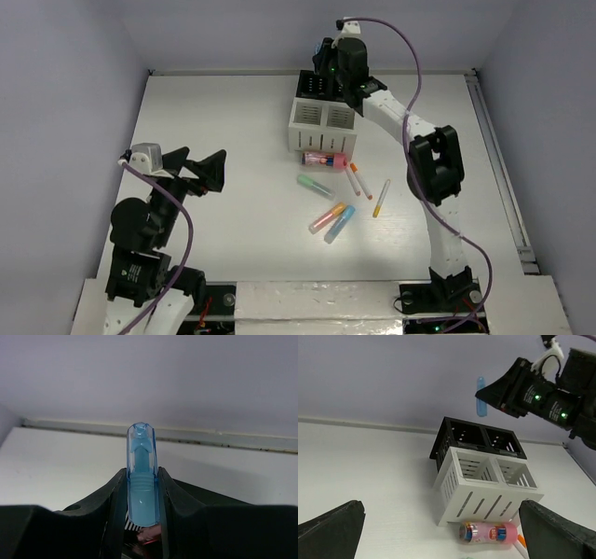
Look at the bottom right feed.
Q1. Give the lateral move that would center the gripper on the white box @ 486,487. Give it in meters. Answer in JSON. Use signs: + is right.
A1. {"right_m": 0.072}

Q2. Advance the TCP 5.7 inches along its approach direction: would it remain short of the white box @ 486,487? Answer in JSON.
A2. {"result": true}

